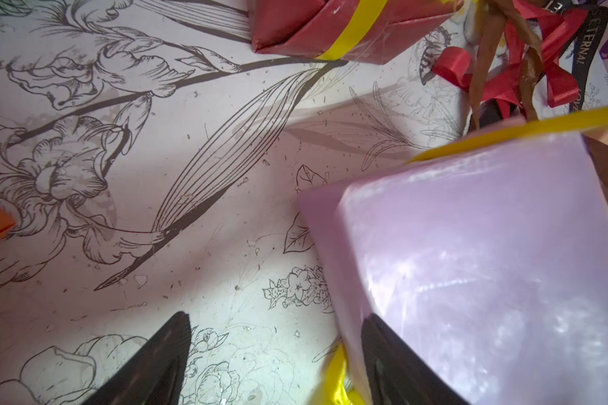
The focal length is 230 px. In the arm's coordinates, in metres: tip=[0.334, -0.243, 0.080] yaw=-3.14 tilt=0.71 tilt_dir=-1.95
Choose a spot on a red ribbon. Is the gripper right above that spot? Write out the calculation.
Red ribbon: pixel (506, 78)
Going straight down, the gripper lands at: (247, 292)
Offset right in the picture ~ 0.285 m
Offset up in the picture ~ 0.202 m
Picture right, in the arm's axes = (cos(yaw), sin(yaw)) = (cos(-3.14), sin(-3.14)) = (-1.000, -0.002)
Picture up, in the arm's axes = (-sin(yaw), cos(yaw)) = (0.002, -1.000)
Move = offset right * picture right + offset up * picture up = 0.285 * (-1.000, -0.002) + 0.202 * (0.002, -1.000) = (-0.285, -0.203) m
Target = tip + move = (0.334, -0.243) + (-0.285, -0.203) = (0.049, -0.446) m
Length of the move = sqrt((-0.285)**2 + (-0.203)**2) = 0.350 m
Lined up (within 0.02 m)? 0.350 >= 0.02, so no
